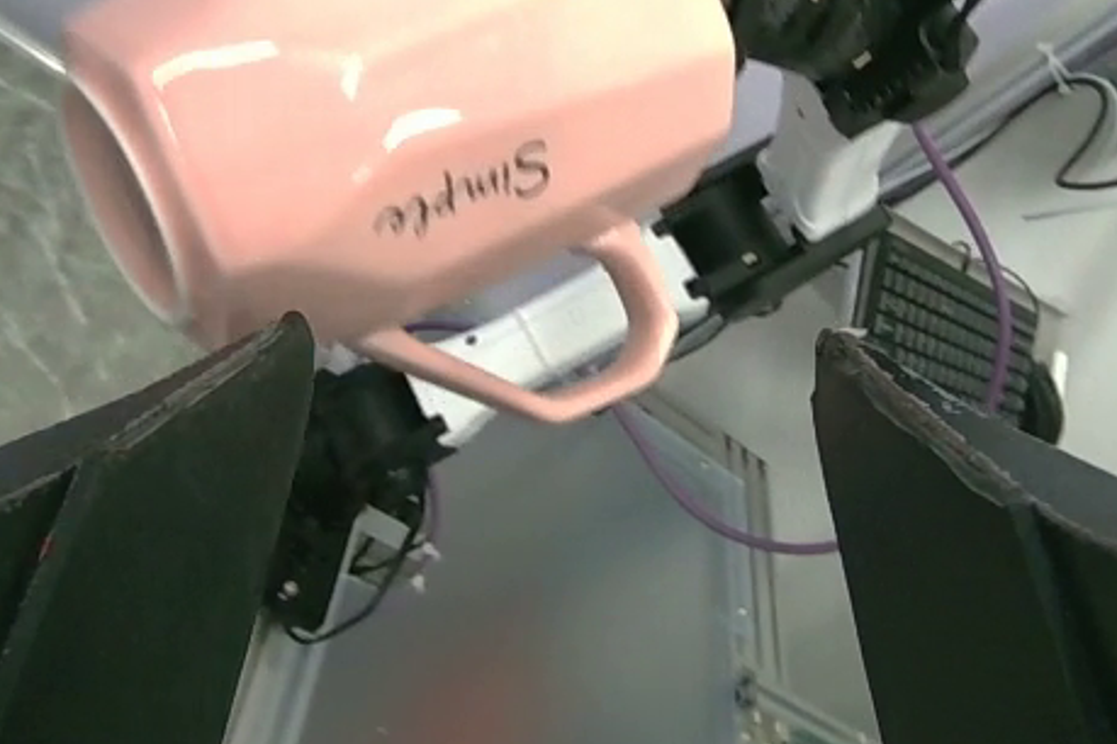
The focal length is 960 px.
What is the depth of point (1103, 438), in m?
1.182
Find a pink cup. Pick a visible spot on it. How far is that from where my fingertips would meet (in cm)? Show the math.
Where the fingertips would meet: at (559, 345), depth ≈ 14.9 cm
Pink cup: at (349, 115), depth ≈ 15.8 cm
Forward = object depth − fingertip depth = 15.8 − 14.9 = 0.9 cm
Right of the fingertips ≈ -3.5 cm
Down from the fingertips ≈ -3.7 cm
Total distance = √(forward² + right² + down²) = √(0.9² + (-3.5)² + (-3.7)²) = 5.2 cm
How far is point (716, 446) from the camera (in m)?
1.130
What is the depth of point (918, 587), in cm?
10.2
